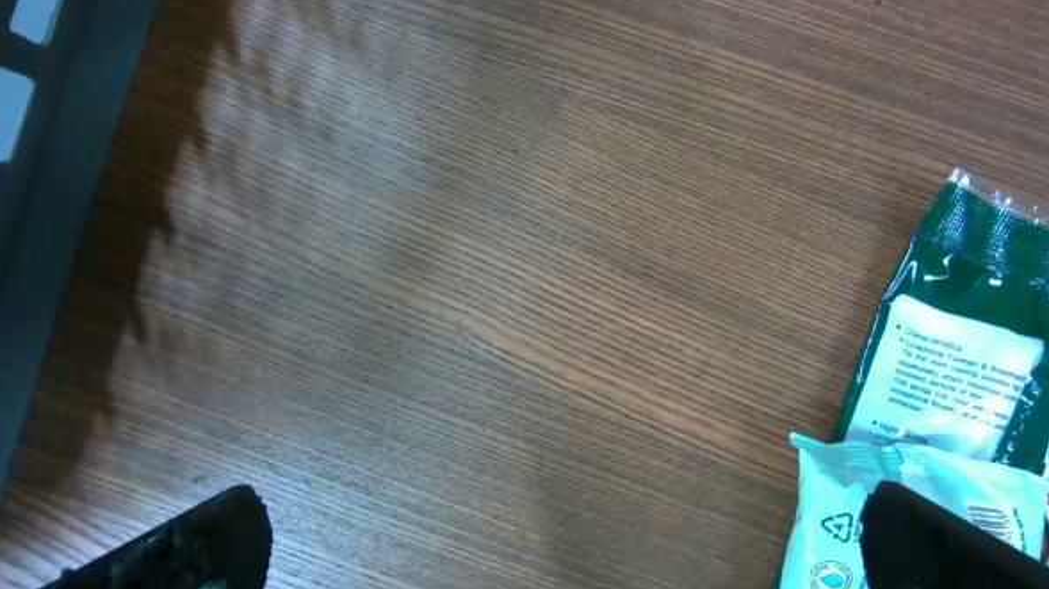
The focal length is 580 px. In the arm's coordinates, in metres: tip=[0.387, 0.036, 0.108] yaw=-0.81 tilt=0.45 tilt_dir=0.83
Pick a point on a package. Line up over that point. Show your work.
Package: at (992, 493)
Spot straight below the gripper: (579, 404)
Offset right in the picture ≈ 0.134 m
Offset up in the picture ≈ -0.023 m
Picture right, in the arm's axes = (cos(yaw), sin(yaw)) = (cos(-0.81), sin(-0.81)) = (0.689, -0.724)
Picture up, in the arm's axes = (-sin(yaw), cos(yaw)) = (0.724, 0.689)
Move = offset right × picture right + offset up × picture up = 0.134 × (0.689, -0.724) + (-0.023) × (0.724, 0.689) = (0.076, -0.113) m
New position = tip + move = (0.387, 0.036) + (0.076, -0.113) = (0.463, -0.077) m
Length of the move = √(0.076² + (-0.113)²) = 0.136 m
Lined up before the move (within 0.02 m)? 0.136 ≥ 0.02, so no
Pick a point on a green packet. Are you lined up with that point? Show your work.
Green packet: at (998, 367)
Spot straight below the gripper: (579, 404)
Offset right in the picture ≈ 0.146 m
Offset up in the picture ≈ 0.016 m
Picture right, in the arm's axes = (cos(yaw), sin(yaw)) = (cos(-0.81), sin(-0.81)) = (0.689, -0.724)
Picture up, in the arm's axes = (-sin(yaw), cos(yaw)) = (0.724, 0.689)
Move = offset right × picture right + offset up × picture up = 0.146 × (0.689, -0.724) + 0.016 × (0.724, 0.689) = (0.112, -0.095) m
New position = tip + move = (0.387, 0.036) + (0.112, -0.095) = (0.499, -0.059) m
Length of the move = √(0.112² + (-0.095)²) = 0.147 m
Lined up (within 0.02 m)? 0.147 ≥ 0.02, so no
